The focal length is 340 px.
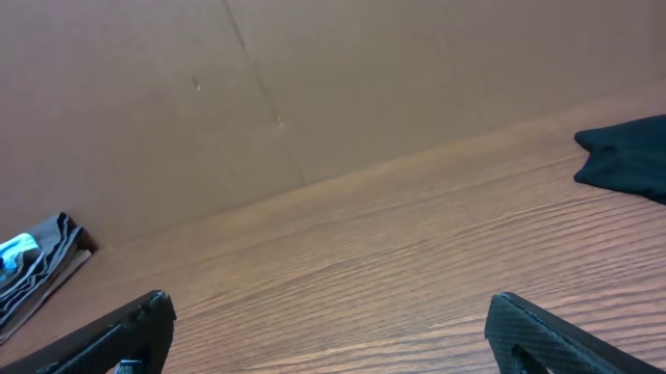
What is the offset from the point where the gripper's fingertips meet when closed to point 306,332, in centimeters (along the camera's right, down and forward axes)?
(-2.3, 11.1, 23.7)

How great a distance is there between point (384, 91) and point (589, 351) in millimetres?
544

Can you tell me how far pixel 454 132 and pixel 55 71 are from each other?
0.679m

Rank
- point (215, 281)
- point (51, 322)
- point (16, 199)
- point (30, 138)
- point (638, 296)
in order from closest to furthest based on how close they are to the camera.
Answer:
point (638, 296) → point (215, 281) → point (51, 322) → point (30, 138) → point (16, 199)

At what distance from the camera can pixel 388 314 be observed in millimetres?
319

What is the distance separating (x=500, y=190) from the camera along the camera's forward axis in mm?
428

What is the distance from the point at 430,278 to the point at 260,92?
1.323 feet

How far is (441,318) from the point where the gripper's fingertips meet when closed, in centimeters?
23.8

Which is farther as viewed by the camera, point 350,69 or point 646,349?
point 350,69

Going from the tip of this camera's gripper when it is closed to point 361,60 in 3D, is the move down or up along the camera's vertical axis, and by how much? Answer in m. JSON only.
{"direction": "up", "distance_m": 0.237}

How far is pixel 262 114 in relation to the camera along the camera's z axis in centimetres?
58.6

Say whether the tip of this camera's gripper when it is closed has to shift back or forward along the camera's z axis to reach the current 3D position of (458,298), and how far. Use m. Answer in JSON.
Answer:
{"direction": "forward", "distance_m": 0.212}

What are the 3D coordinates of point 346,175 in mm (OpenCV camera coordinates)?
(30, -20, 631)

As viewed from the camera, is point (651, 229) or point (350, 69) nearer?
point (651, 229)

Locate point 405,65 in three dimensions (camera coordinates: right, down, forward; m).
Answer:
(0.123, -0.195, 0.549)

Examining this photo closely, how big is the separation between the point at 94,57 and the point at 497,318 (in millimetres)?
662

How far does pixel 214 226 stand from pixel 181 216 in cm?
10.6

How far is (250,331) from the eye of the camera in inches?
14.17

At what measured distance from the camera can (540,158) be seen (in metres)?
0.461

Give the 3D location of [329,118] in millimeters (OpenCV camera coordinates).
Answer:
(-1, -116, 590)

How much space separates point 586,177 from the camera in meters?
0.387

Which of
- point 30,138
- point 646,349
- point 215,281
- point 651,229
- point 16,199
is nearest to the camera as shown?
point 646,349

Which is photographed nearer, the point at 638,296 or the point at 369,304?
the point at 638,296

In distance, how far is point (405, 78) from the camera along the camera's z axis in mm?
559

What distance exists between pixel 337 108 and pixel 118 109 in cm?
37.9

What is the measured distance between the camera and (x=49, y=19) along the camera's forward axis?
0.511m

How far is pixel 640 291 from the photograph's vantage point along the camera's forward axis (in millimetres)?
256
